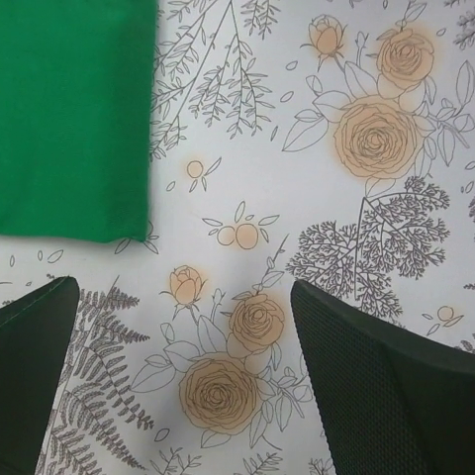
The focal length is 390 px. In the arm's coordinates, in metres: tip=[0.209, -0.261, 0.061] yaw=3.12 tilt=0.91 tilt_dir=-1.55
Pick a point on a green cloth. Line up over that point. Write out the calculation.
Green cloth: pixel (13, 103)
Spot straight below the gripper: (187, 280)
Gap right in the picture ≈ -0.081 m
Gap up in the picture ≈ 0.082 m
Picture right, in the arm's axes = (cos(yaw), sin(yaw)) = (cos(3.12), sin(3.12)) = (-1.000, 0.022)
Picture up, in the arm's axes = (-sin(yaw), cos(yaw)) = (-0.022, -1.000)
Move = gap right · picture right + gap up · picture up = -0.081 · (-1.000, 0.022) + 0.082 · (-0.022, -1.000) = (0.079, -0.084) m
New position = tip + move = (0.209, -0.261) + (0.079, -0.084) = (0.288, -0.345) m
Length of the move = √(0.079² + (-0.084)²) = 0.115 m
Lined up before the move (within 0.02 m)? 0.115 ≥ 0.02, so no
